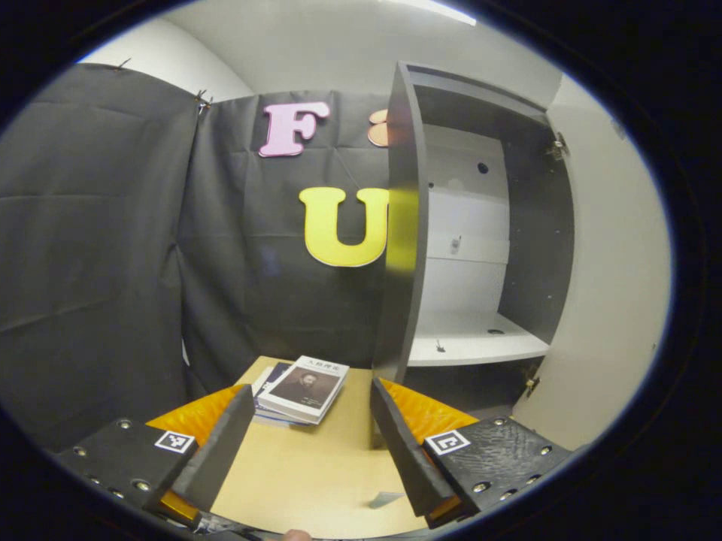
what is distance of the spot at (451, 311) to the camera 64.6 centimeters
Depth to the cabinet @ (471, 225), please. 60.5 centimeters
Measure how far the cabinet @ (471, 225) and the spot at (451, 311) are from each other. 27.2 centimeters
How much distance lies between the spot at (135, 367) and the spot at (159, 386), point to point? 12.2 centimeters
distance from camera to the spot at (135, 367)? 49.0 centimeters
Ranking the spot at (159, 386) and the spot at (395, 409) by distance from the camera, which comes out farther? The spot at (159, 386)
